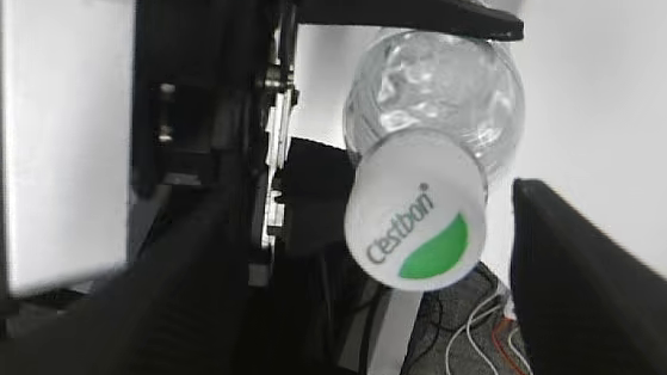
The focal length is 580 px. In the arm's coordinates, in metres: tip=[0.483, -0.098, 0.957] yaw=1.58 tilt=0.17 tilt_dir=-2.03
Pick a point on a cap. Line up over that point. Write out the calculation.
Cap: pixel (418, 215)
Spot straight below the gripper: (380, 222)
Offset right in the picture ≈ 0.008 m
Offset up in the picture ≈ 0.002 m
Picture right, in the arm's axes = (cos(yaw), sin(yaw)) = (cos(1.58), sin(1.58)) = (-0.009, 1.000)
Picture up, in the arm's axes = (-sin(yaw), cos(yaw)) = (-1.000, -0.009)
Move = offset right * picture right + offset up * picture up = 0.008 * (-0.009, 1.000) + 0.002 * (-1.000, -0.009) = (-0.002, 0.008) m
Target = tip + move = (0.483, -0.098) + (-0.002, 0.008) = (0.481, -0.090) m
Length of the move = sqrt((-0.002)^2 + 0.008^2) = 0.008 m
Lined up already (within 0.02 m)? 0.008 < 0.02, so yes
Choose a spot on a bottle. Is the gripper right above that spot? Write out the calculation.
Bottle: pixel (436, 97)
Spot straight below the gripper: (380, 222)
Offset right in the picture ≈ 0.009 m
Offset up in the picture ≈ 0.006 m
Picture right, in the arm's axes = (cos(yaw), sin(yaw)) = (cos(1.58), sin(1.58)) = (-0.009, 1.000)
Picture up, in the arm's axes = (-sin(yaw), cos(yaw)) = (-1.000, -0.009)
Move = offset right * picture right + offset up * picture up = 0.009 * (-0.009, 1.000) + 0.006 * (-1.000, -0.009) = (-0.006, 0.009) m
Target = tip + move = (0.483, -0.098) + (-0.006, 0.009) = (0.477, -0.089) m
Length of the move = sqrt((-0.006)^2 + 0.009^2) = 0.011 m
Lined up (within 0.02 m)? 0.011 < 0.02, so yes
